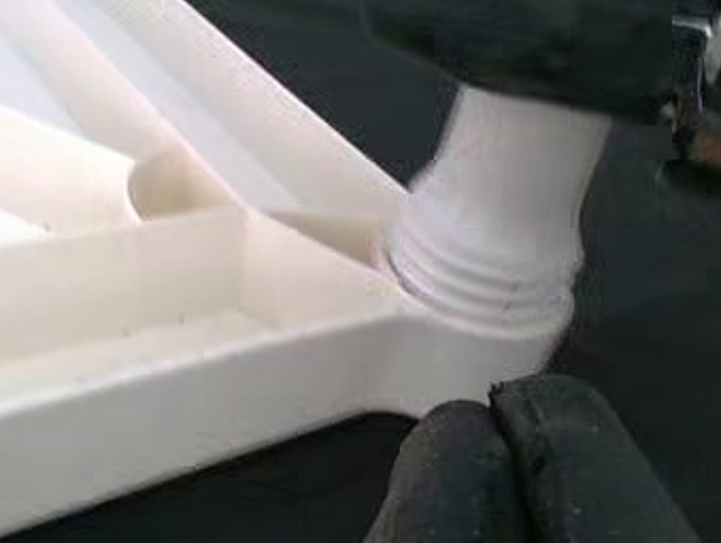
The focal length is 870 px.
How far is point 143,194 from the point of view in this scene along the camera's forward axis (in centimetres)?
25.8

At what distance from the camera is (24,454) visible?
0.177m

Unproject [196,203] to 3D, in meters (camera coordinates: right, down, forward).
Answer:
(-0.049, -0.019, 0.261)

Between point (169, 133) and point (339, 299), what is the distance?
0.088 m

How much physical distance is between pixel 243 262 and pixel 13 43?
0.567ft

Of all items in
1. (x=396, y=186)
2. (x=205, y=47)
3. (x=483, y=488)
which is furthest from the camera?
(x=205, y=47)

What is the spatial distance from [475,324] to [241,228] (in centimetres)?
7.2

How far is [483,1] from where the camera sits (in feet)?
0.572

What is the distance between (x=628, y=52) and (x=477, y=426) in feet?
0.365

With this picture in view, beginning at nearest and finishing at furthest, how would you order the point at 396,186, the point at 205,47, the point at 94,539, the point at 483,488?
the point at 483,488 < the point at 94,539 < the point at 396,186 < the point at 205,47

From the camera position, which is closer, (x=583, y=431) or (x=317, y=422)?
(x=583, y=431)

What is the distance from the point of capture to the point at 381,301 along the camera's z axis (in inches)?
8.98

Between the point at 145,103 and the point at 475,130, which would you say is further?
the point at 145,103

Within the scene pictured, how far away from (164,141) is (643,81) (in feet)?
0.535

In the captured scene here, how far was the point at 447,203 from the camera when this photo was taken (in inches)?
8.75

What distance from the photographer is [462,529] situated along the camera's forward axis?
0.225 ft

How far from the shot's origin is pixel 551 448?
3.00 inches

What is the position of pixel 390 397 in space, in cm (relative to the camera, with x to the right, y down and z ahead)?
(0.8, 3.5, 23.5)

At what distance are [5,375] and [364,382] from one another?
0.089 m

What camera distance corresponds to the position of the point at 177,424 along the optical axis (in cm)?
19.8

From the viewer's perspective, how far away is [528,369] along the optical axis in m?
0.240

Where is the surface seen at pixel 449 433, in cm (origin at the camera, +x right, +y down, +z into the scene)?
(0.9, 1.6, 8.5)
